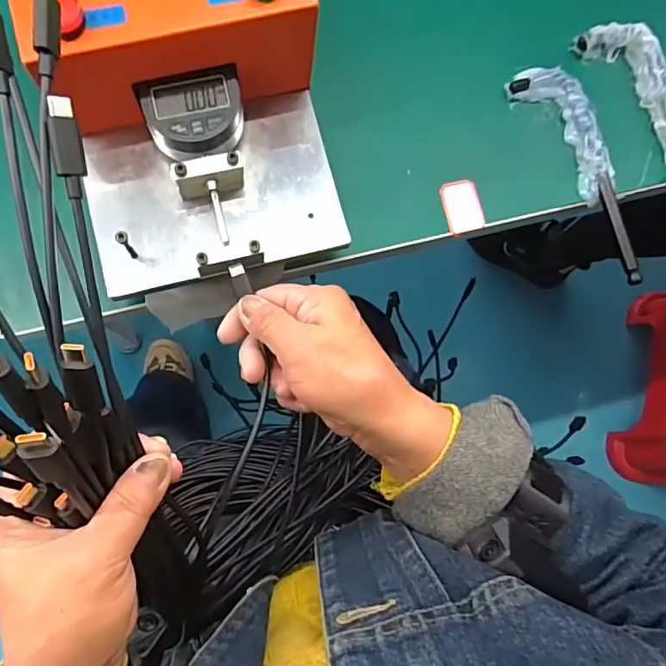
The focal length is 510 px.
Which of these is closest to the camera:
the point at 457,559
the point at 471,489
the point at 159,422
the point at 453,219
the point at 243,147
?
the point at 457,559

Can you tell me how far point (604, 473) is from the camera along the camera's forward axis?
120.8 cm

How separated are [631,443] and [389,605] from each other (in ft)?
3.422

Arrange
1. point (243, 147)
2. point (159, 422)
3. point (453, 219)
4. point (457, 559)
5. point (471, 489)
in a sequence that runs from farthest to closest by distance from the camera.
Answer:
point (159, 422) > point (453, 219) > point (243, 147) > point (471, 489) > point (457, 559)

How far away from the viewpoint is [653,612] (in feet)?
0.809

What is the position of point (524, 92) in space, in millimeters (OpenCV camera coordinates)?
(128, -163, 376)

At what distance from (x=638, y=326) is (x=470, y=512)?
1.079m

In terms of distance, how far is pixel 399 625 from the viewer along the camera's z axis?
0.213 m

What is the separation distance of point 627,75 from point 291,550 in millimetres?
417

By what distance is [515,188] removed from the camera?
1.200 ft

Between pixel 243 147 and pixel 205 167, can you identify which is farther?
pixel 243 147

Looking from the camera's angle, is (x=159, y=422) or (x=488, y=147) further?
(x=159, y=422)

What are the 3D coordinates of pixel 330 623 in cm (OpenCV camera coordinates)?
(-0.2, 13.6, 23.2)

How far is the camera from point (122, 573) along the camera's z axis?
19.1 cm

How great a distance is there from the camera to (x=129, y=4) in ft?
0.852

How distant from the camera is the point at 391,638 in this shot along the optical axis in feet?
0.679

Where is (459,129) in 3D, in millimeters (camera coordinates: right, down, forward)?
(85, -139, 374)

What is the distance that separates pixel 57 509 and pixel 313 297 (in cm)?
15.7

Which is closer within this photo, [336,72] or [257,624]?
[257,624]

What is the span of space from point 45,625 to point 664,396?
44.36 inches

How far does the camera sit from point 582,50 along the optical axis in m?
0.391

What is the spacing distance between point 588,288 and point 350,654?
3.689 feet

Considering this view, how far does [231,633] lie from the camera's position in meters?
0.246
